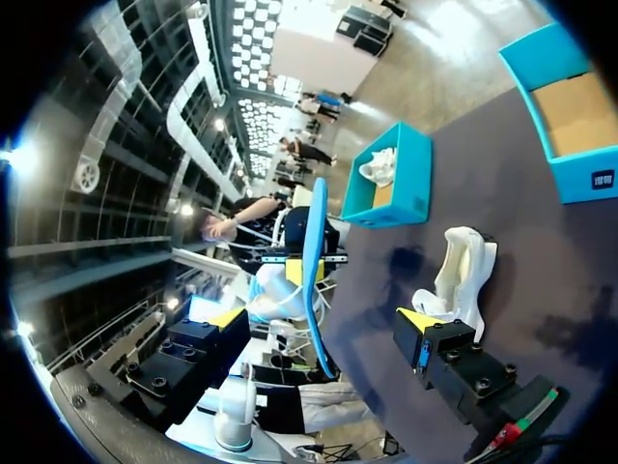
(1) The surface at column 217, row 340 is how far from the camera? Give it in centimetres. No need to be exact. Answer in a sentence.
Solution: The surface at column 217, row 340 lies at roughly 7cm from the camera.
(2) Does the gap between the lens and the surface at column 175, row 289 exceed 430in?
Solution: No.
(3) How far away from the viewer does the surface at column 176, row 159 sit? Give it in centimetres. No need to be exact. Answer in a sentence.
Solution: Along the camera's viewing axis, the surface at column 176, row 159 is 463cm out.
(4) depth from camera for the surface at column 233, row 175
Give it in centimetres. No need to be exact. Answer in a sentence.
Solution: The range from the camera to the surface at column 233, row 175 is 705cm.
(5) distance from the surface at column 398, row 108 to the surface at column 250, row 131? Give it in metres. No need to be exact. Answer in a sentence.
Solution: The distance separating the surface at column 398, row 108 and the surface at column 250, row 131 is roughly 6.17m.
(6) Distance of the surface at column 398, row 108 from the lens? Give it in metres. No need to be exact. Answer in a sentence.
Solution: The estimated depth of the surface at column 398, row 108 from the camera is 2.37m.
